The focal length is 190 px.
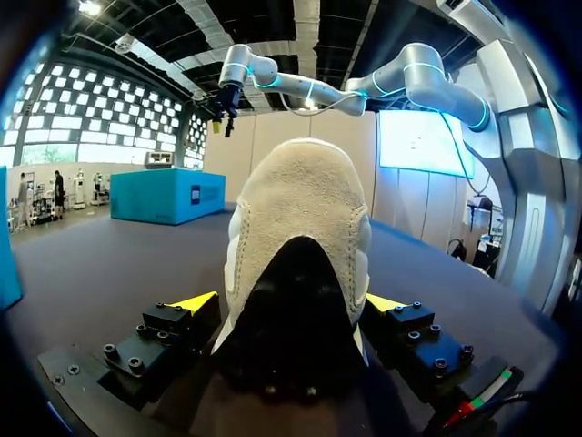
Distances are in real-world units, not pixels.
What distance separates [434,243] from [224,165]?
315.1 cm

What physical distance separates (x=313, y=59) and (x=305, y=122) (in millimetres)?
3677

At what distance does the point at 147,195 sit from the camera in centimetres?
40.1

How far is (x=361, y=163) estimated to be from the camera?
80.71 inches

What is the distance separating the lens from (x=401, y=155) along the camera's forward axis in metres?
1.627

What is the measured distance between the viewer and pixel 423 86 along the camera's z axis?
287 millimetres

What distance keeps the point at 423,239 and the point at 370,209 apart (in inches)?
35.46

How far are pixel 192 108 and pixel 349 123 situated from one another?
260.96 inches

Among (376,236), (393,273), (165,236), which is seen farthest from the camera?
(376,236)

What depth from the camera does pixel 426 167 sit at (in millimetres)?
1455

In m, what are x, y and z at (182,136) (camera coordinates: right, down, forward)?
(-3.940, -3.189, 5.757)

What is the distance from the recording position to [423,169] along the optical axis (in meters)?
1.481

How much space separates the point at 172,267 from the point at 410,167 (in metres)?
2.011

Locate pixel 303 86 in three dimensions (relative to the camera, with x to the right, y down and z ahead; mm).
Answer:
(53, -526, 609)

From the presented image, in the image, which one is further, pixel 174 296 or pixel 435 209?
pixel 435 209

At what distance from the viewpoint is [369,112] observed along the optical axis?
6.226 feet

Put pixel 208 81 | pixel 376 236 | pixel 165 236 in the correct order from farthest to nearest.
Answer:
pixel 208 81 → pixel 376 236 → pixel 165 236

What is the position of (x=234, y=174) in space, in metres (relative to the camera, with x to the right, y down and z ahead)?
(-0.771, -0.676, 2.545)

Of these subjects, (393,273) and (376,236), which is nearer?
(393,273)

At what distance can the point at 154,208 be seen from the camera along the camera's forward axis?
0.408m

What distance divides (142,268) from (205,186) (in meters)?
0.420

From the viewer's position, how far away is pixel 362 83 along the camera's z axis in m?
0.554

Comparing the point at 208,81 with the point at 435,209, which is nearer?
the point at 435,209
